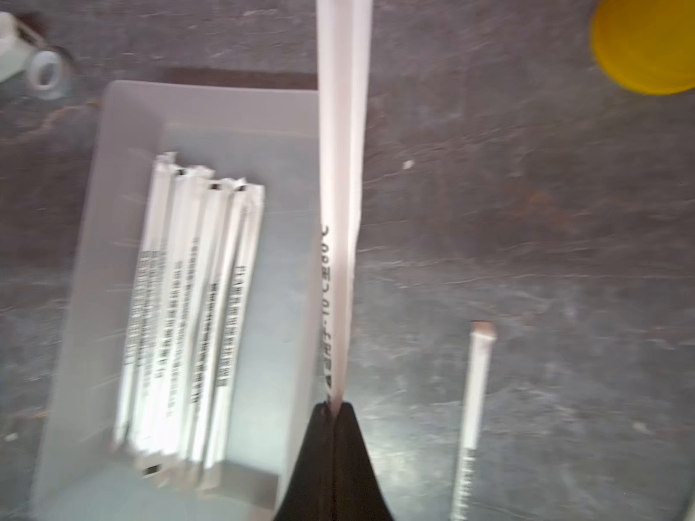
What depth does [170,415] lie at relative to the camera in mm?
232

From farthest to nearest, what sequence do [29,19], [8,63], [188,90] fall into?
[29,19]
[8,63]
[188,90]

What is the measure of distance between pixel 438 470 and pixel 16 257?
16.68 inches

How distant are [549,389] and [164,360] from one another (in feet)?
0.968

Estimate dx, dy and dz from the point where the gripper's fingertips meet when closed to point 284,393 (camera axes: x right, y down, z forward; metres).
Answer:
(-0.046, 0.049, 0.135)

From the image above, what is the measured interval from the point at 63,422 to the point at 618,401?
1.278 feet

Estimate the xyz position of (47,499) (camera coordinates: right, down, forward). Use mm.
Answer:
(-206, 153, 191)

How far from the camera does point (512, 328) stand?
0.731 ft

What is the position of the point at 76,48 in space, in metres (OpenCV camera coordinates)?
(-0.276, -0.201, 0.277)

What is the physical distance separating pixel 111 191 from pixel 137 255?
5.3 cm

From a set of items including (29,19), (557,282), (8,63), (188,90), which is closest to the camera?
(188,90)

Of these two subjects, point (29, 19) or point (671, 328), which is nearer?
point (671, 328)

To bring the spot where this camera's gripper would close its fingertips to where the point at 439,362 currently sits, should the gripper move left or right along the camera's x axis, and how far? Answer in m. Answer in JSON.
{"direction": "right", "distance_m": 0.074}

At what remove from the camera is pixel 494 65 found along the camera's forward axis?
9.31 inches

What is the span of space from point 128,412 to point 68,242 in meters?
0.161

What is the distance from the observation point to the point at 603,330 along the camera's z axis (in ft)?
0.712

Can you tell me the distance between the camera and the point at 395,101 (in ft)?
0.794

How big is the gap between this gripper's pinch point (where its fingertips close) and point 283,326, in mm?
147

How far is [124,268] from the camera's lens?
0.234 metres

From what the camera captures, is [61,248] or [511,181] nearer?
[511,181]

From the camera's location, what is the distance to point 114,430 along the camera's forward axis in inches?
9.36

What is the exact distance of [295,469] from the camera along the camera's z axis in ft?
0.223

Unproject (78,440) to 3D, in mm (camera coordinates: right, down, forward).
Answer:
(-202, 126, 209)

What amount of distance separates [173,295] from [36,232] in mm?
171

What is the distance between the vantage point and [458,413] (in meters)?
0.222

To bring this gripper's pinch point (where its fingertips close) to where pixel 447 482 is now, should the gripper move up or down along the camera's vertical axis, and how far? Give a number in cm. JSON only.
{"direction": "down", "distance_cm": 10.2}

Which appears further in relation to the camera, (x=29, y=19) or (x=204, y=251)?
(x=29, y=19)
